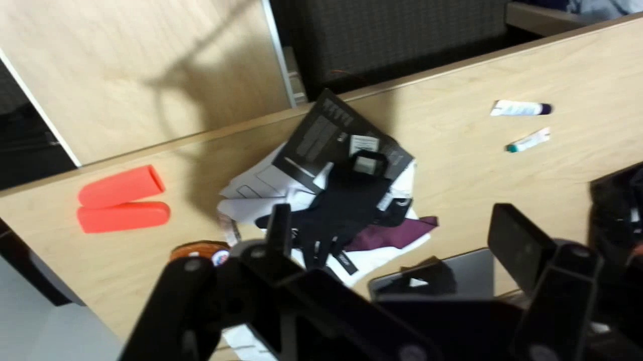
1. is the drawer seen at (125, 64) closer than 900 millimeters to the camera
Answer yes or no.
yes
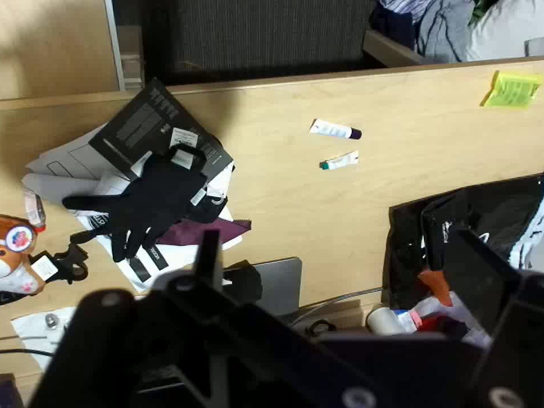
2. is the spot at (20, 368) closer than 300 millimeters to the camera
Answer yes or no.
no
